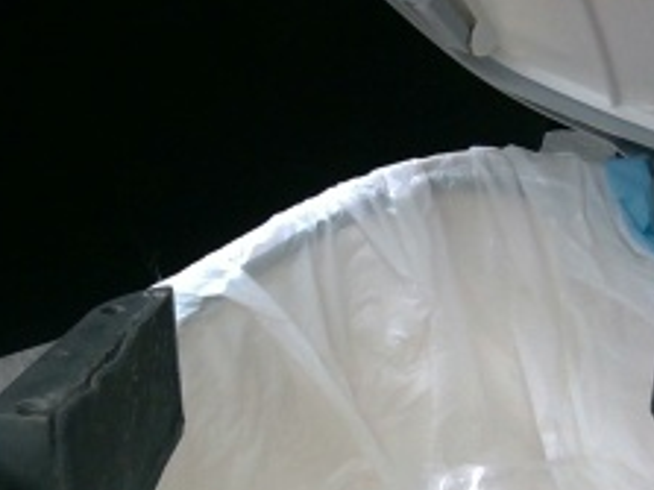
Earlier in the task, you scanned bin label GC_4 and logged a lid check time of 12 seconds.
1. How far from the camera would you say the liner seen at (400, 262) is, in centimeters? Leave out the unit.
22.5
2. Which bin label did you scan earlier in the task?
I scanned bin label GC_4.
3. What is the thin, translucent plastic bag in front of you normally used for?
It is normally used to line a bin and hold trash.
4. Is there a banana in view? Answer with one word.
No
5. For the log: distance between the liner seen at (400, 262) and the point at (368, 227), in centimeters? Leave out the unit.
2.1
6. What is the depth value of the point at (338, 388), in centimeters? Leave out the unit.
23.9
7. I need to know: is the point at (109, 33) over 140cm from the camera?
nope
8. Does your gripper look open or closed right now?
I can't tell for sure, because only one dark finger is clearly in view.
